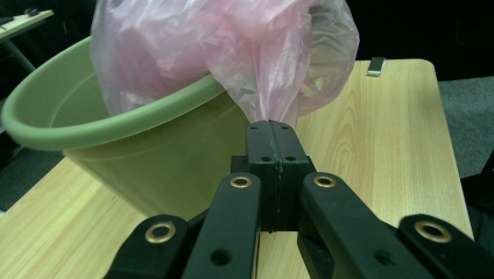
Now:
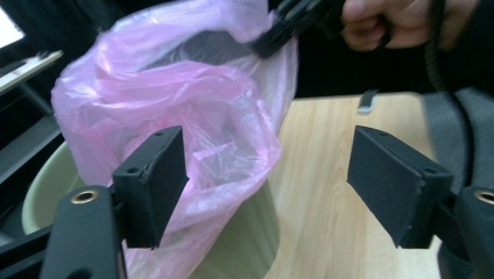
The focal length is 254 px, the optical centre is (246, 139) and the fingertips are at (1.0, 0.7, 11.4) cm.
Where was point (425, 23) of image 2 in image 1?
out of view
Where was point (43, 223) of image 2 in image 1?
[32, 122]
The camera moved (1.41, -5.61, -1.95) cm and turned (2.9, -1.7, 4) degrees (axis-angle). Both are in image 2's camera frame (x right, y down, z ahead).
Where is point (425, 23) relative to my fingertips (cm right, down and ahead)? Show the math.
In image 1: out of view, so can't triangulate
Depth by eye ≈ 23.5 cm
Right of the camera ≈ 16.8 cm
Down from the camera ≈ -10.9 cm
Offset = (right, down, depth) − fingertips = (16.8, -10.9, 23.5) − (1.0, 0.7, 11.4) = (15.8, -11.6, 12.1) cm
If I closed now, would that point be between the fingertips? no
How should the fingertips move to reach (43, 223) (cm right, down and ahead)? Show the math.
In image 1: (32, 122)
Lens distortion: small
Without the rotation = (32, 122) rotated by (-2.9, 1.7, -4) degrees = (44, 149)
Shift in y = 149 − 223 = -74 px
Pixels from centre = 149 − 139 = 10 px
Depth = (focal length × move down − pixels from centre × move ahead) / shift = (254 × (-5.61) − 10 × (-1.95)) / (-74) = (-1424.94 − (-19.5)) / (-74) = -1405.44 / (-74) = 19.0 cm
Right of the camera ≈ -15.4 cm
Down from the camera ≈ 6.4 cm
Offset = (right, down, depth) − fingertips = (-15.4, 6.4, 19.0) − (1.0, 0.7, 11.4) = (-16.4, 5.7, 7.6) cm
If I closed now, would that point be between the fingertips? no
